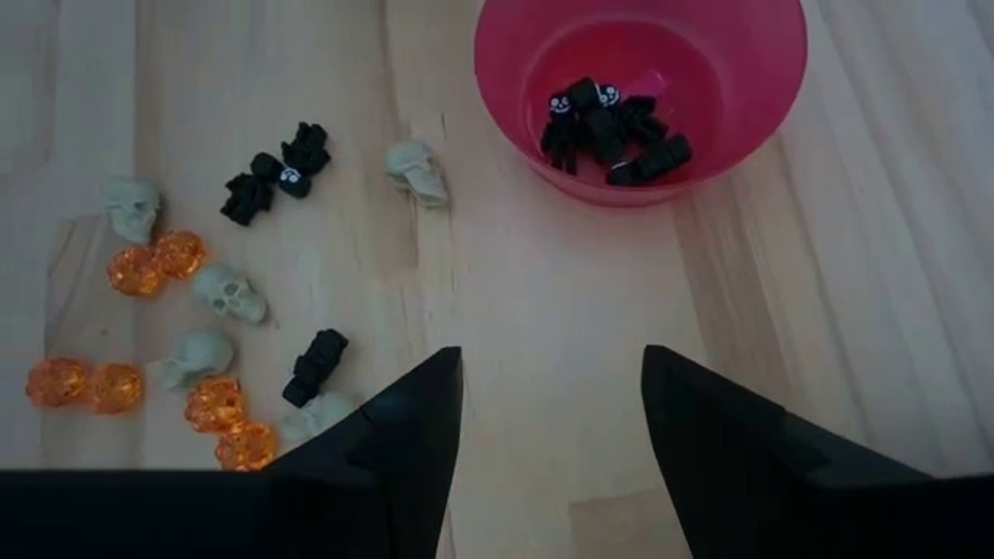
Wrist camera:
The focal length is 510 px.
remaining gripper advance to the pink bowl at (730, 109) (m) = 0.131
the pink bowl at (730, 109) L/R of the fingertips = right
